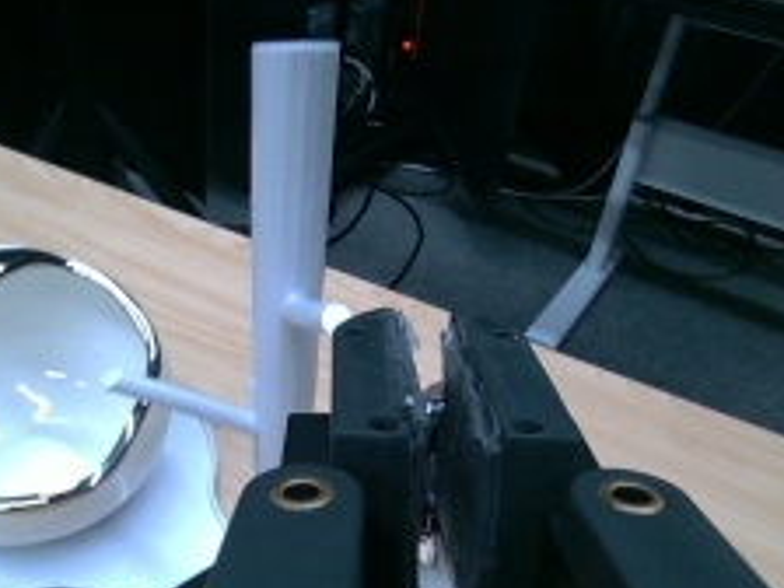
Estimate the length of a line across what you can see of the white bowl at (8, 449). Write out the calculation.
Real size ≈ 12.5 cm
Edges: (7, 250), (7, 544)
Size in the image = 544 − 250 = 294 px
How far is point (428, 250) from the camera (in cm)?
176.7
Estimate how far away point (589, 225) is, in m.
1.895
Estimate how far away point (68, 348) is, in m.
0.380
